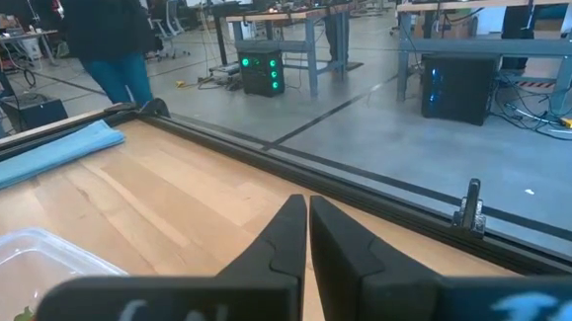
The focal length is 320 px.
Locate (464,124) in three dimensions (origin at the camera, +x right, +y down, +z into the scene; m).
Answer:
(1.513, -0.301, 2.732)

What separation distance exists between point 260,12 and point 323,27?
81.6 cm

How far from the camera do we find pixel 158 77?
5124 mm

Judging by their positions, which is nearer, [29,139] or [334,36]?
[29,139]

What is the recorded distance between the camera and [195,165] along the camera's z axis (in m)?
0.519

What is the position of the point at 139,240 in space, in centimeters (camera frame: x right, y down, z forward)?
(-16.9, 9.2, 36.8)

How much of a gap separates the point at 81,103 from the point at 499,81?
4.539 m

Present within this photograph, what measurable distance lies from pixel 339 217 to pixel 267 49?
151.00 inches

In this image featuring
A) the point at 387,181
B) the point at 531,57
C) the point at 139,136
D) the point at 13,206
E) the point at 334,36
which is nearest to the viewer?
the point at 13,206

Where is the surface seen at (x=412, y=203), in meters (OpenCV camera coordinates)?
(0.139, 0.048, 0.355)

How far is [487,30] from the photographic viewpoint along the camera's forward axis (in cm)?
299.1

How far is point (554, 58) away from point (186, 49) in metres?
4.921

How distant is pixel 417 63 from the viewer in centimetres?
340.4

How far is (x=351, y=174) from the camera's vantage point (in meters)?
2.186

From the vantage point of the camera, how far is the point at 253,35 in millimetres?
4278

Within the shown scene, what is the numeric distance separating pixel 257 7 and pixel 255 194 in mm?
4276

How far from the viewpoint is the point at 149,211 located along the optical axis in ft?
1.365

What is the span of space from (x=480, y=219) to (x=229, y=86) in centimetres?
435.8

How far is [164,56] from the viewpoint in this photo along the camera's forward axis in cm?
566.6

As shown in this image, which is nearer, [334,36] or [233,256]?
[233,256]

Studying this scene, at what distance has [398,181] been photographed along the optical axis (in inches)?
80.97

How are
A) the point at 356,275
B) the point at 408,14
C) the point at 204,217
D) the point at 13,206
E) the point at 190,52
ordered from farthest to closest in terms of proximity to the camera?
the point at 190,52 → the point at 408,14 → the point at 13,206 → the point at 204,217 → the point at 356,275

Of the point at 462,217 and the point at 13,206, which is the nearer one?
the point at 462,217
